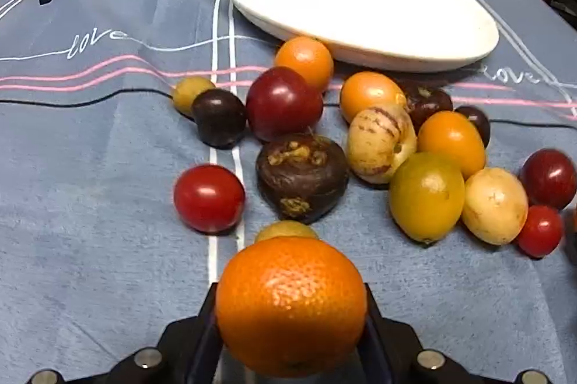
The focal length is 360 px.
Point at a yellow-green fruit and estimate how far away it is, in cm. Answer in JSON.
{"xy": [427, 196], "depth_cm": 15.0}
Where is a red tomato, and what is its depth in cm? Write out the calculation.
Pixel: (208, 198)
Edge pixels: (173, 190), (243, 207)
Size in pixels = √((243 - 173)² + (207 - 190)²) = 72 px
Physical size ≈ 3.2 cm
Depth = focal length × physical size / size in pixels = 360 × 3.2 / 72 = 16.0 cm
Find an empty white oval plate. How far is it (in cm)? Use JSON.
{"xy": [362, 5], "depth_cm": 30.6}
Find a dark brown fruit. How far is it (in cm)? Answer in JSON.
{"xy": [301, 177], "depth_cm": 15.9}
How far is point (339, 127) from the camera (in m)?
0.21
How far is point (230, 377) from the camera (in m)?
0.12
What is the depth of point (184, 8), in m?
0.28
